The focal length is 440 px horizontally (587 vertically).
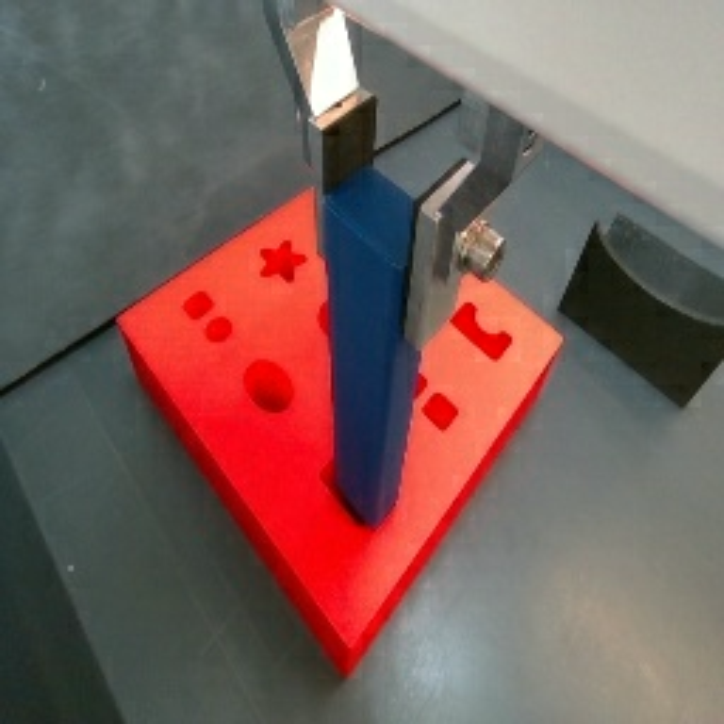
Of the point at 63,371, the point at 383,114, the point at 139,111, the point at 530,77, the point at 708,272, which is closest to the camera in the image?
the point at 530,77

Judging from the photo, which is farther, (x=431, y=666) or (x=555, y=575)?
(x=555, y=575)

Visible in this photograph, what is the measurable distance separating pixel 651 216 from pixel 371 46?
13.77 inches

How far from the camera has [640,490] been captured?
1.058 ft

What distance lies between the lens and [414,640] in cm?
26.1

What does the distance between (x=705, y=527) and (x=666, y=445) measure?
0.052m

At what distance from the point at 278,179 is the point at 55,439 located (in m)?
0.264

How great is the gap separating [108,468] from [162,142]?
213mm

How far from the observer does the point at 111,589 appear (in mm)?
264

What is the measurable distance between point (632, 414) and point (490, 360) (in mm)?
144

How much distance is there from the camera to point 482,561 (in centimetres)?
28.8

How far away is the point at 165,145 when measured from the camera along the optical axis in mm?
383

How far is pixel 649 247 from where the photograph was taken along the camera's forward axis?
42.5 centimetres

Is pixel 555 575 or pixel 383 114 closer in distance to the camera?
pixel 555 575

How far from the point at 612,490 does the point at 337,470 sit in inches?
8.58

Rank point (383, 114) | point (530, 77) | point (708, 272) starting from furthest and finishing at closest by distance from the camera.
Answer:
point (383, 114), point (708, 272), point (530, 77)

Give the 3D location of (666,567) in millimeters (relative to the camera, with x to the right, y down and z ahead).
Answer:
(210, 102, 294)

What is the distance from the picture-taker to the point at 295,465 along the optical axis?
0.849 feet

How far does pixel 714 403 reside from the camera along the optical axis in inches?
14.54

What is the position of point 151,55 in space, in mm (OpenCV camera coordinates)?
(-173, -199, 375)

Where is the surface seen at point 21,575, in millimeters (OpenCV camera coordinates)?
(-179, 85, 236)

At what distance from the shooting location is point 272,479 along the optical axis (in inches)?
9.97

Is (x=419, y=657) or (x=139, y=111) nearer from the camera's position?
(x=419, y=657)
